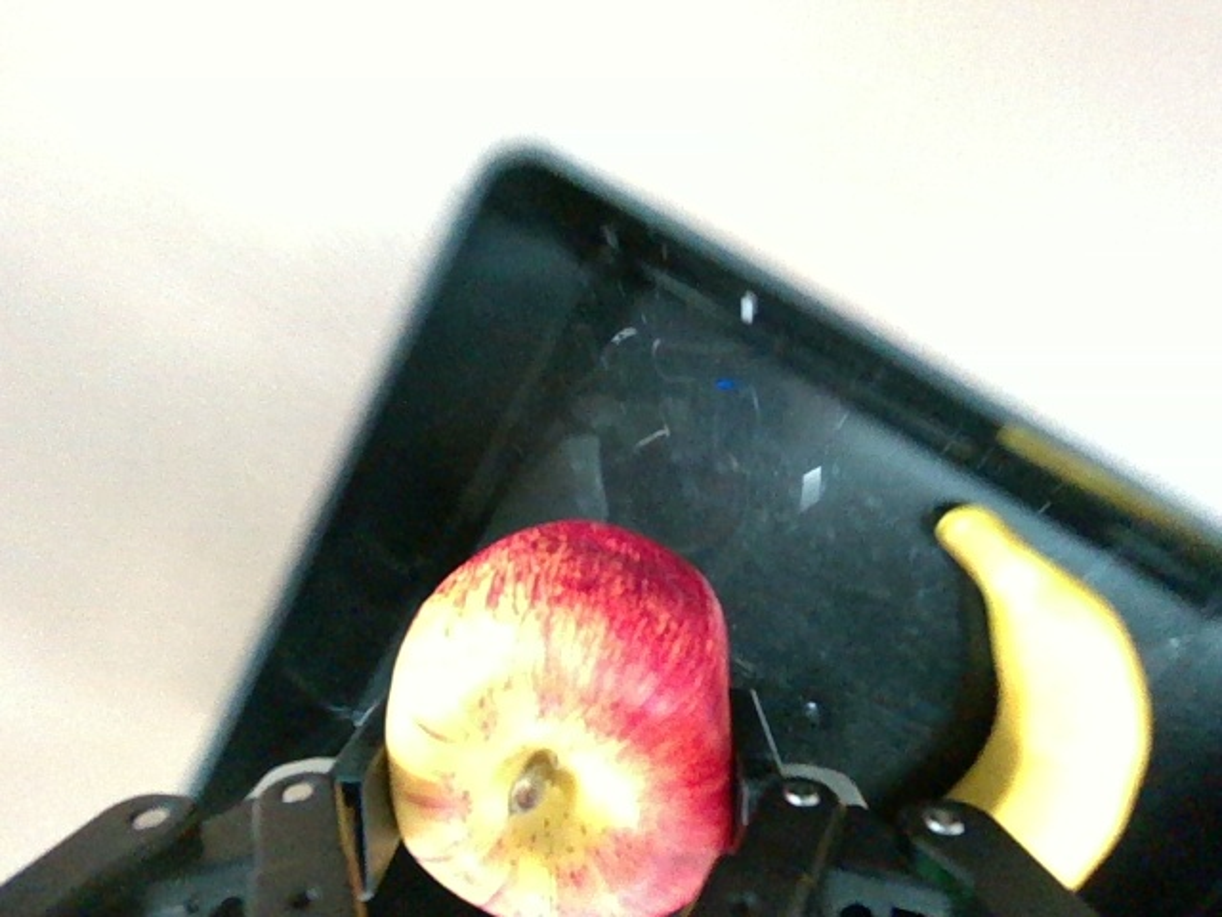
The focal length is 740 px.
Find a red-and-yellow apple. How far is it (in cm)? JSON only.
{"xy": [556, 717], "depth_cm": 12.2}
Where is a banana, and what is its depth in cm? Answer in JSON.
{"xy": [1049, 717], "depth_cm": 20.5}
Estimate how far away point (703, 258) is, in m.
0.178
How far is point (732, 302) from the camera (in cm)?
24.0
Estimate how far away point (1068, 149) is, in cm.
22.5
